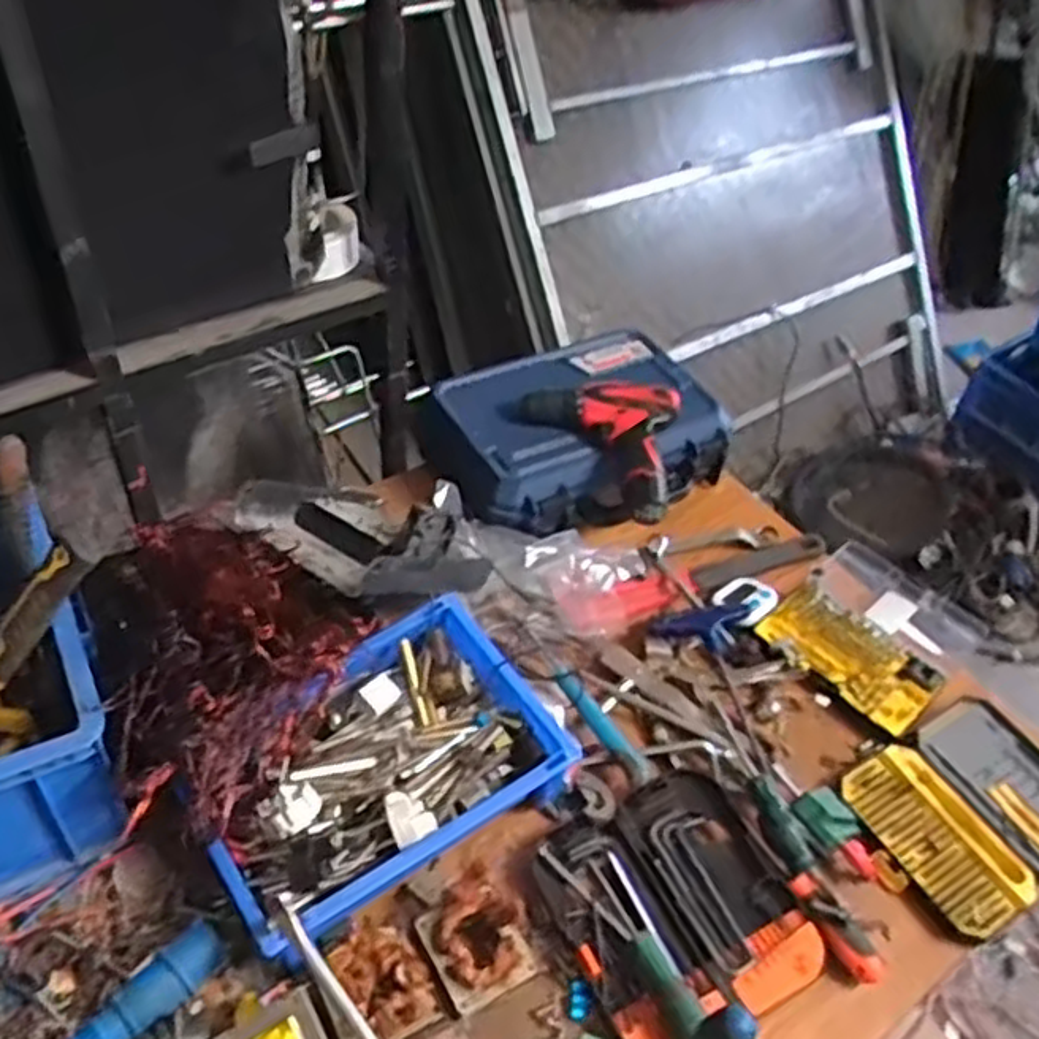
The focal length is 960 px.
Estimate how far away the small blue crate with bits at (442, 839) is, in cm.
87.1
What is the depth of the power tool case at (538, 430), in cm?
119.7
